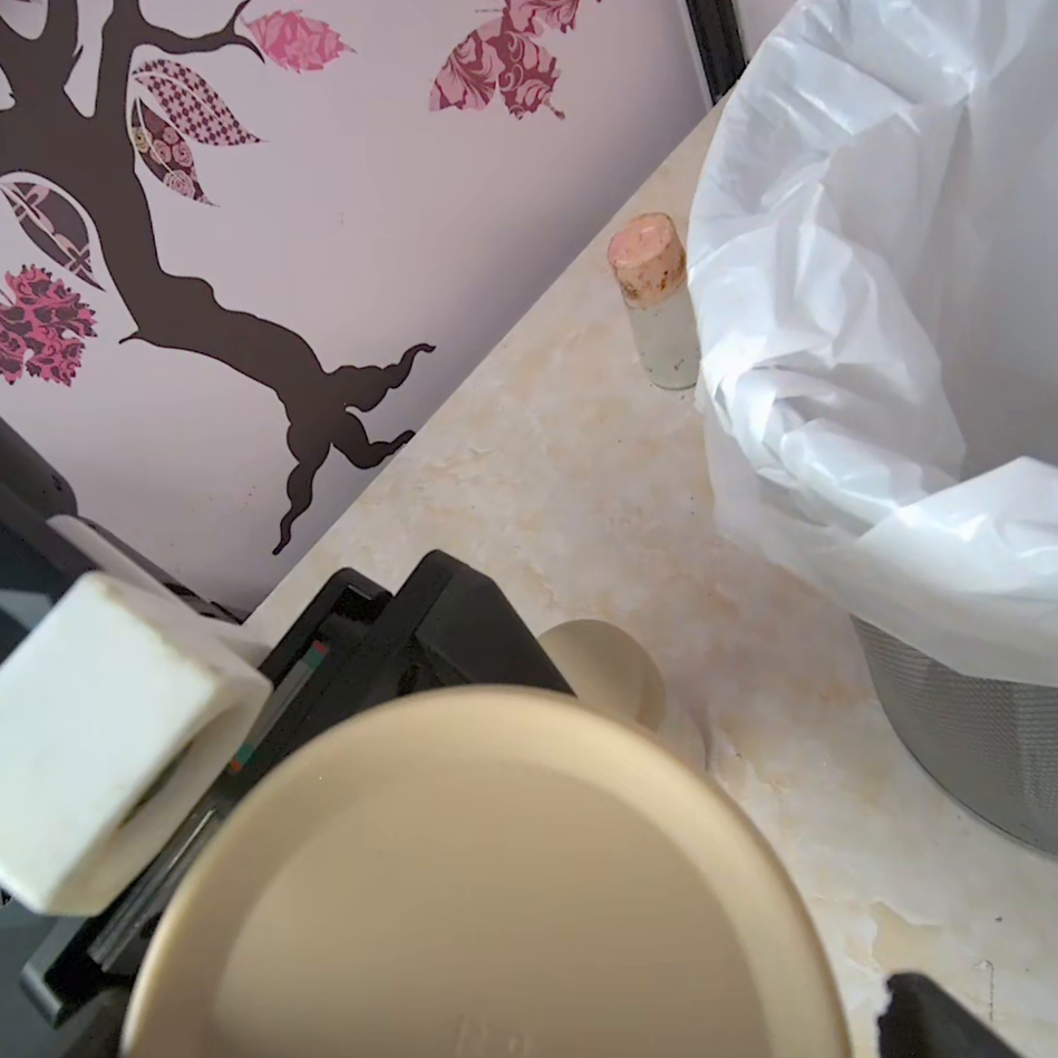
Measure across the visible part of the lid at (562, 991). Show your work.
Physical size ≈ 7.9 cm
Opposite edges: (135, 991), (835, 991)
Size in the image = 835 − 135 = 700 px
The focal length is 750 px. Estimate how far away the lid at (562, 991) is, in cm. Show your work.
Depth = focal length × physical size ÷ size in the image = 750 × 7.9 ÷ 700 = 8.5 cm
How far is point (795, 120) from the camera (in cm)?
23.9
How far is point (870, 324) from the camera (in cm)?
18.9
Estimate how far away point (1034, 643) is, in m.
0.159
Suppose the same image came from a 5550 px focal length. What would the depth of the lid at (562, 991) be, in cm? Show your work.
Depth = focal length × physical size ÷ size in the image = 5550 × 7.9 ÷ 700 = 62.6 cm
